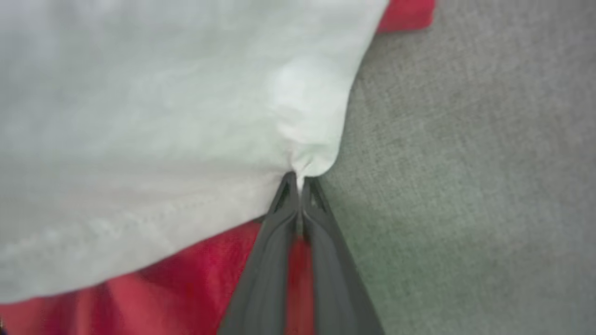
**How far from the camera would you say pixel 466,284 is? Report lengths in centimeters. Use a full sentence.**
The camera is separated from pixel 466,284 by 8.0 centimeters.

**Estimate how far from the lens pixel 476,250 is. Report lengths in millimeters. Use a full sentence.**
The camera is separated from pixel 476,250 by 78 millimeters.

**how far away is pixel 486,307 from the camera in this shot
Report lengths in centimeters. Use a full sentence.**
The z-distance from the camera to pixel 486,307 is 8.4 centimeters.

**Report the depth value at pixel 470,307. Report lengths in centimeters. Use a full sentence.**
Relative to the camera, pixel 470,307 sits at a depth of 8.4 centimeters.

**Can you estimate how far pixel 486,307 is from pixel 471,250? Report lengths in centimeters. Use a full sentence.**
As the crow flies, pixel 471,250 to pixel 486,307 is 3.0 centimeters.

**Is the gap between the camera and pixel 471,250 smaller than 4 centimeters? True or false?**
False

